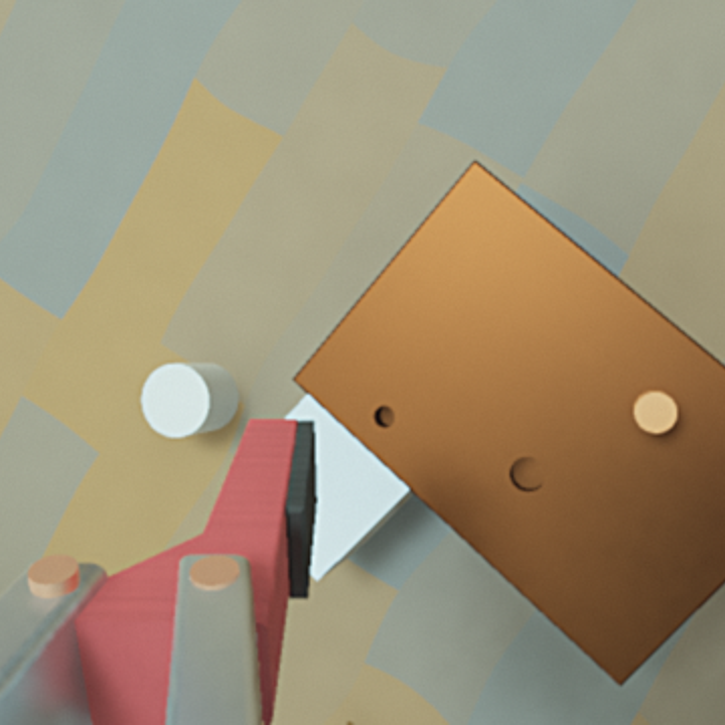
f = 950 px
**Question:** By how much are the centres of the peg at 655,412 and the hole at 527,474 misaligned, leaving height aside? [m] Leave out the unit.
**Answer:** 0.025

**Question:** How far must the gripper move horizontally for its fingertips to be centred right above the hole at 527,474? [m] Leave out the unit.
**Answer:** 0.013

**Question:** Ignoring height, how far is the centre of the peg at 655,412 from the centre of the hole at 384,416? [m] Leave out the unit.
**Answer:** 0.049

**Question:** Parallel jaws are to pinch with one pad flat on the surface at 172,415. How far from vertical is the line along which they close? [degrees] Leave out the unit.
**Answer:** 0

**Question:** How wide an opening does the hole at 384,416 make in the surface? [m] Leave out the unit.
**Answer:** 0.004

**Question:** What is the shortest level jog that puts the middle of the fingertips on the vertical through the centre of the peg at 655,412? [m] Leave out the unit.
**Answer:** 0.013

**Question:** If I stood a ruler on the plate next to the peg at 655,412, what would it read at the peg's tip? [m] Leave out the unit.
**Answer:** 0.009

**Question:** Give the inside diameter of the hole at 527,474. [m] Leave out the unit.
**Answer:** 0.006

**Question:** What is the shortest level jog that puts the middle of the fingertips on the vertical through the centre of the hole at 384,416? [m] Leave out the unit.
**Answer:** 0.036

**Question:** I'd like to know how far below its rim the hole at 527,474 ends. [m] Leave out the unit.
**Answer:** 0.004

